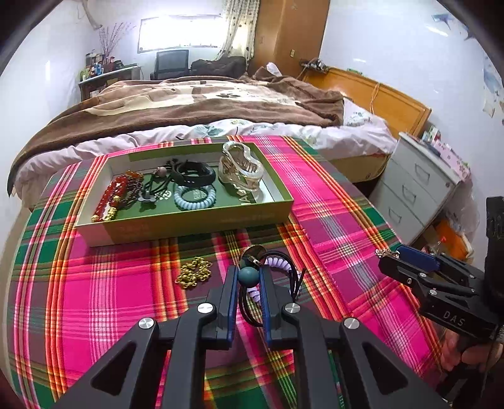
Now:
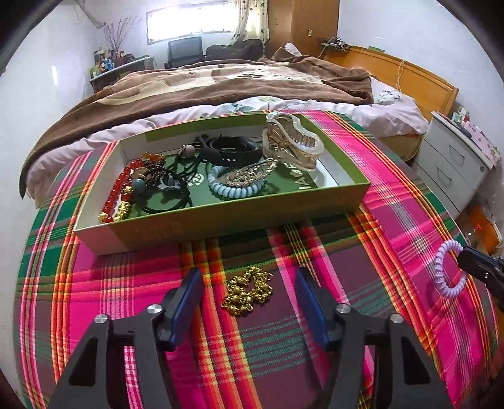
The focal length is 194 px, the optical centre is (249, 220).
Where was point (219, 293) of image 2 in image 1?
[175, 274]
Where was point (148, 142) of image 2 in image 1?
[131, 161]
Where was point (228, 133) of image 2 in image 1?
[193, 158]
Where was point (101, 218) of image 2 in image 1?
[93, 219]
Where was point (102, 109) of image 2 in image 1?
[89, 118]
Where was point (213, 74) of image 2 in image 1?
[193, 92]
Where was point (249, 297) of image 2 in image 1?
[194, 277]
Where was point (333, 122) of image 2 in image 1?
[288, 147]
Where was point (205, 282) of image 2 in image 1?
[166, 266]
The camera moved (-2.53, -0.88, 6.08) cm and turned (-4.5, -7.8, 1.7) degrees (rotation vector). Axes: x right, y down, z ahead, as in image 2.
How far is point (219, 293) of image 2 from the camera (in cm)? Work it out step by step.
Match in image 1: (175, 274)
Lens distortion: too large to triangulate
Depth ~ 11.8 cm
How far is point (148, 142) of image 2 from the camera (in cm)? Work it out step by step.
Match in image 1: (131, 161)
Lens distortion: too large to triangulate
Depth ~ 20.3 cm
